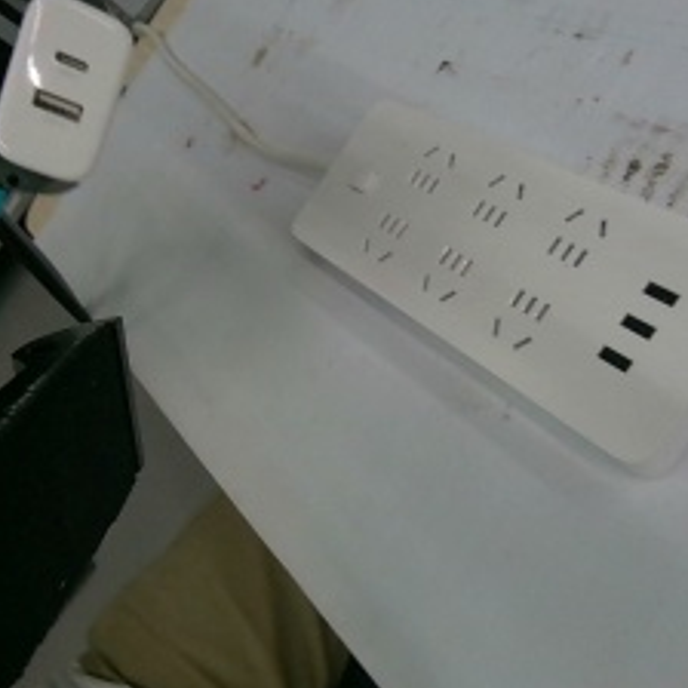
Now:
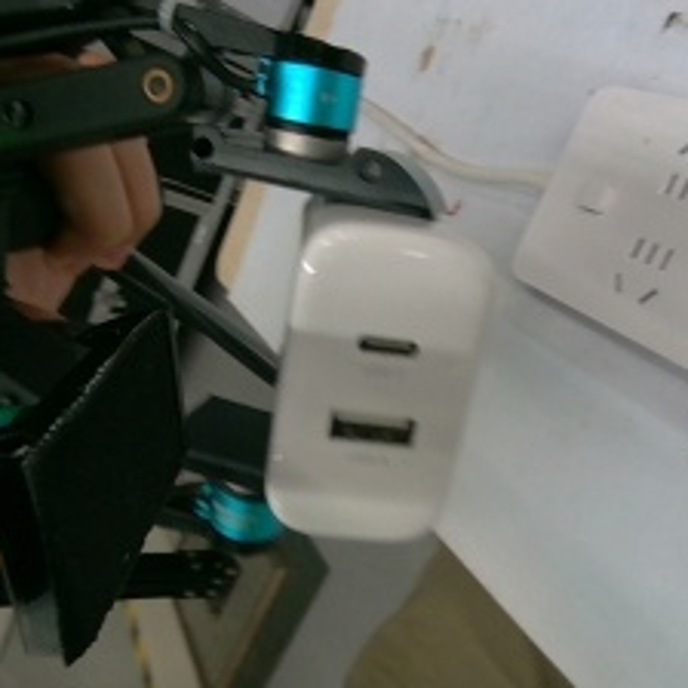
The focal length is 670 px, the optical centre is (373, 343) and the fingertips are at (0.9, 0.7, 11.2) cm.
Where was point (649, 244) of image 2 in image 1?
[393, 218]
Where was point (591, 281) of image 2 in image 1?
[348, 242]
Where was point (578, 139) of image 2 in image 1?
[358, 135]
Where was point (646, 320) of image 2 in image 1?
[381, 275]
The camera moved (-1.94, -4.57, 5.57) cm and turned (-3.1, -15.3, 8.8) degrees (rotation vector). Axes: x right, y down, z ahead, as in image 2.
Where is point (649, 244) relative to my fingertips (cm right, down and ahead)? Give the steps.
Match in image 1: (393, 218)
Lens distortion: small
Without the rotation = (393, 218) rotated by (3.1, 15.3, -8.8) degrees = (555, 158)
Parallax in x = 555 - 649 = -94 px
Pixels from centre = 555 - 373 = 182 px
Depth = (focal length * move right - pixels from centre * move ahead) / parallax = (670 * (-1.94) - 182 * 5.57) / (-94) = (-1299.8 - 1013.74) / (-94) = -2313.54 / (-94) = 24.6 cm
Right of the camera = (x - centre x) * depth / focal length = (649 - 373) * 24.6 / 670 = 10.1 cm
Down from the camera = (y - centre y) * depth / focal length = (244 - 343) * 24.6 / 670 = -3.6 cm
Offset = (right, down, depth) - fingertips = (10.1, -3.6, 24.6) - (0.9, 0.7, 11.2) = (9.2, -4.3, 13.4) cm
Between the fingers? no
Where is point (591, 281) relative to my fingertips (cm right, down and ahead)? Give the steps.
Match in image 1: (348, 242)
Lens distortion: small
Without the rotation = (348, 242) rotated by (3.1, 15.3, -8.8) degrees = (511, 193)
Parallax in y = 193 - 281 = -88 px
Pixels from centre = 193 - 343 = -150 px
Depth = (focal length * move down - pixels from centre * move ahead) / parallax = (670 * (-4.57) - (-150) * 5.57) / (-88) = (-3061.9 - (-835.5)) / (-88) = -2226.4 / (-88) = 25.3 cm
Right of the camera = (x - centre x) * depth / focal length = (591 - 373) * 25.3 / 670 = 8.2 cm
Down from the camera = (y - centre y) * depth / focal length = (281 - 343) * 25.3 / 670 = -2.3 cm
Offset = (right, down, depth) - fingertips = (8.2, -2.3, 25.3) - (0.9, 0.7, 11.2) = (7.3, -3.0, 14.1) cm
Between the fingers? no
